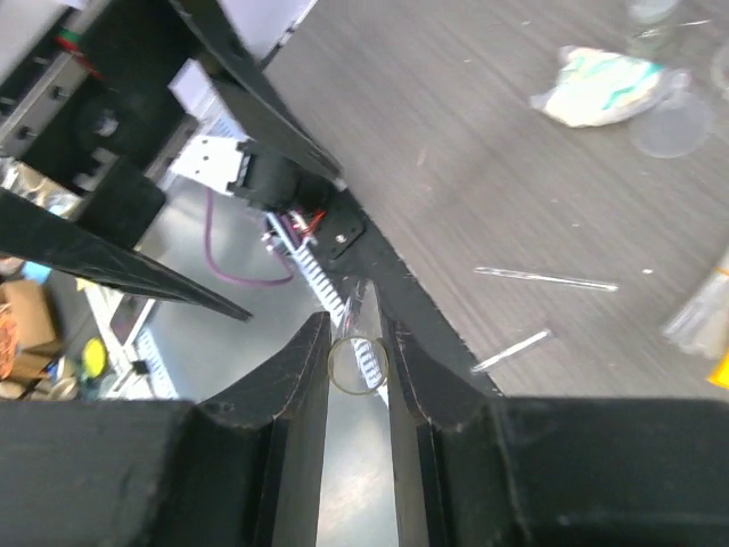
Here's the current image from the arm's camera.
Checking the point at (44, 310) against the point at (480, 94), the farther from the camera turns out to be the point at (44, 310).
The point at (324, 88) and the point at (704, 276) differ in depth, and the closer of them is the point at (704, 276).
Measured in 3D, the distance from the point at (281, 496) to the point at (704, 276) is 46.5 centimetres.
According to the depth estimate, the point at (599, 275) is 44.6 centimetres from the camera.
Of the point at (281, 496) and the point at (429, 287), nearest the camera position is the point at (281, 496).
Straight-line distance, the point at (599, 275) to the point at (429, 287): 18.4 centimetres.
